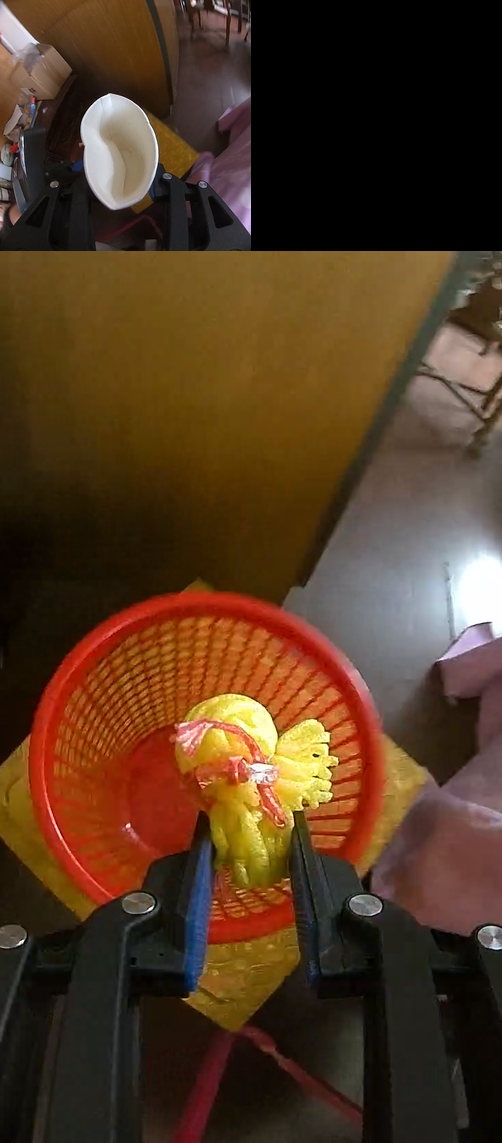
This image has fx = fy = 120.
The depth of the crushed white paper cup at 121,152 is 4.4 inches.
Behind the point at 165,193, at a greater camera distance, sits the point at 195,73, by 26.5 inches.
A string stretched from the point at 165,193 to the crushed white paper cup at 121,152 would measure 2.3 inches.
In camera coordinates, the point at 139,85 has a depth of 20.7 inches.
